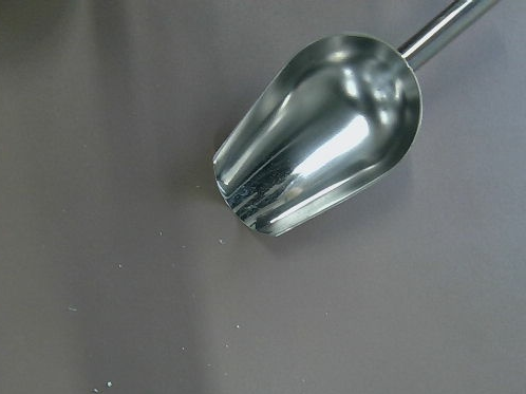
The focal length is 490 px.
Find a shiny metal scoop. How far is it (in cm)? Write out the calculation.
Location: (321, 133)
Opposite edges: (305, 47), (408, 150)
Span in the image = sqrt((408 - 305)^2 + (150 - 47)^2) = 146 px
Real span: about 9.3 cm
Depth = focal length * real span / span in the image = 490 * 9.3 / 146 = 31.2 cm
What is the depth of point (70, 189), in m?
0.353
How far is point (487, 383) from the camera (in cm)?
35.4
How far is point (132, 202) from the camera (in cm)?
35.3
